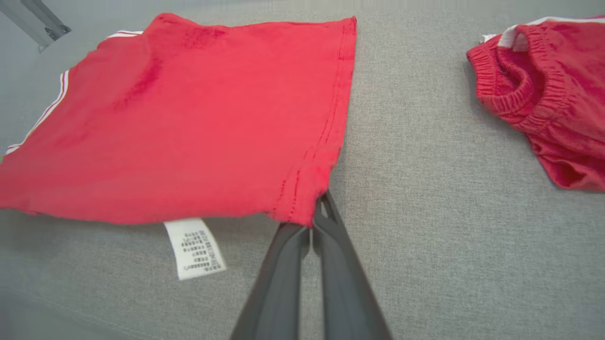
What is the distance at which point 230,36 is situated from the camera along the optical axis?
1.048 ft

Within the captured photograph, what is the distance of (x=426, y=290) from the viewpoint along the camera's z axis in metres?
0.171

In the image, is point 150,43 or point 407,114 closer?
point 407,114

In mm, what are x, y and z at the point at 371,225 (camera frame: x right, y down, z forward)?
(57, 47, 191)

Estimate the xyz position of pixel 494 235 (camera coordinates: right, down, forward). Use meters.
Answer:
(0.149, 0.052, 0.177)

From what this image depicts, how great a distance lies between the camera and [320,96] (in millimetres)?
245

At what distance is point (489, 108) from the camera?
0.203m

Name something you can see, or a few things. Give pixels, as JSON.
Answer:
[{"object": "white printed care label", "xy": [194, 247]}]

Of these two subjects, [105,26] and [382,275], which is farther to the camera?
[105,26]

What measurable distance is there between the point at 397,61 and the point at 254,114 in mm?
173

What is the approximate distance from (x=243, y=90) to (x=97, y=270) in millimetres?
236

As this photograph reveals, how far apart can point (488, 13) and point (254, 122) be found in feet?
1.112

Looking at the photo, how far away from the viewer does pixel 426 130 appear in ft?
0.719

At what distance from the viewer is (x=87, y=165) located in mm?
232

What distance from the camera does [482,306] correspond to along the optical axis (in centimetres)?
16.2

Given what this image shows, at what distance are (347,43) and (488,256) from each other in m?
0.260

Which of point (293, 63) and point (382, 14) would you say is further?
point (382, 14)

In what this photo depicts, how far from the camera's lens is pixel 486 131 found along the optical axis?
211mm
